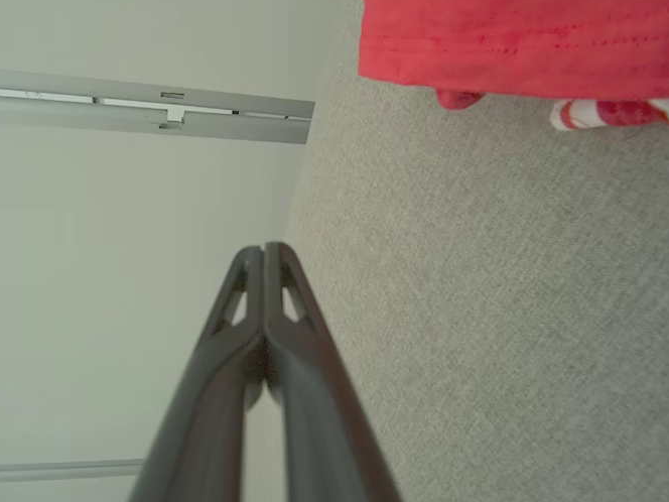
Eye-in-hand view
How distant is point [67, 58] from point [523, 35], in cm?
68.2cm

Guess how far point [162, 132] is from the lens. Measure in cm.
72.4cm

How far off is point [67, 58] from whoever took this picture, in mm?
631mm

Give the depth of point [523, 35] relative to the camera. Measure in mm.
139mm

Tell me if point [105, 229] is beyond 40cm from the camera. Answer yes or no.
yes

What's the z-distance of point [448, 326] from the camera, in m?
0.247m

